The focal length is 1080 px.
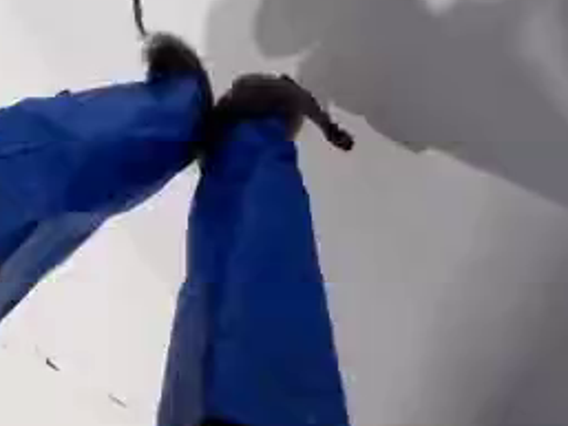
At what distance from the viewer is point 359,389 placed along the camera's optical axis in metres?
0.190

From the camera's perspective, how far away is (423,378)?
18.1 cm

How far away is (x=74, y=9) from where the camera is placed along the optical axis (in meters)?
0.205

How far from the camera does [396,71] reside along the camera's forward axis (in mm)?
165

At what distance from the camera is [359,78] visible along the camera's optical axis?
0.556 ft

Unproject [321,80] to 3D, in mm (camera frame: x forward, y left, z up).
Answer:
(174, -6, 21)

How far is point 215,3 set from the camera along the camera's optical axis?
0.182 m

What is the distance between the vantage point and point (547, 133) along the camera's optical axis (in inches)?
6.04

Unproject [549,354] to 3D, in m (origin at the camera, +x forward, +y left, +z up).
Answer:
(0.165, -0.039, -0.021)

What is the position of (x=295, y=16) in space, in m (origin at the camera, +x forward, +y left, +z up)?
(0.173, -0.002, 0.031)

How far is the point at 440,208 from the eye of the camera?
0.168 metres

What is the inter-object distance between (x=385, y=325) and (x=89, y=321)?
77mm

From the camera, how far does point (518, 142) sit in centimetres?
15.6
